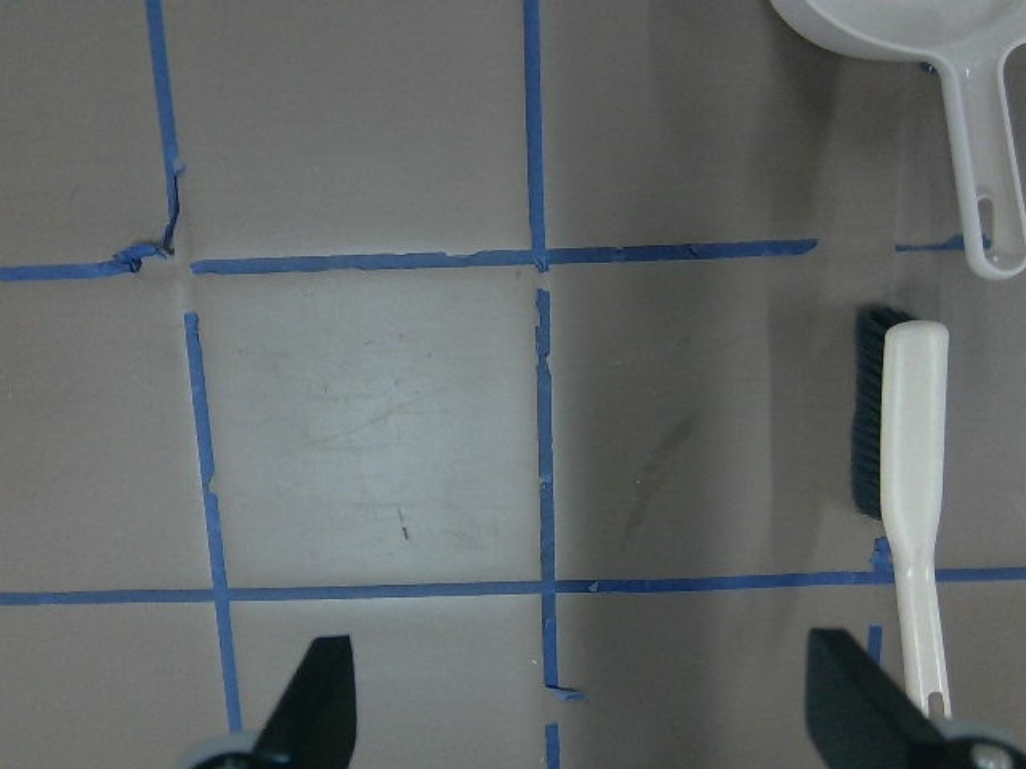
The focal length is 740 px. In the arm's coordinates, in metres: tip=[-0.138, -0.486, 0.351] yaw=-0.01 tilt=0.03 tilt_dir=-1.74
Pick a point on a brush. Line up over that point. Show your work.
Brush: pixel (903, 351)
Where the gripper would land: (541, 395)
Offset right in the image: about 0.220 m
Offset up in the image: about 0.031 m
Image right, in the arm's axes = (cos(yaw), sin(yaw)) = (cos(-0.01), sin(-0.01)) = (1.000, -0.010)
Image up, in the arm's axes = (-sin(yaw), cos(yaw)) = (0.010, 1.000)
Move = offset right * image right + offset up * image up = 0.220 * (1.000, -0.010) + 0.031 * (0.010, 1.000) = (0.220, 0.029) m
New position = tip + move = (-0.138, -0.486) + (0.220, 0.029) = (0.082, -0.457) m
Length of the move = sqrt(0.220^2 + 0.029^2) = 0.222 m
Lined up already (within 0.02 m)? 0.222 >= 0.02, so no
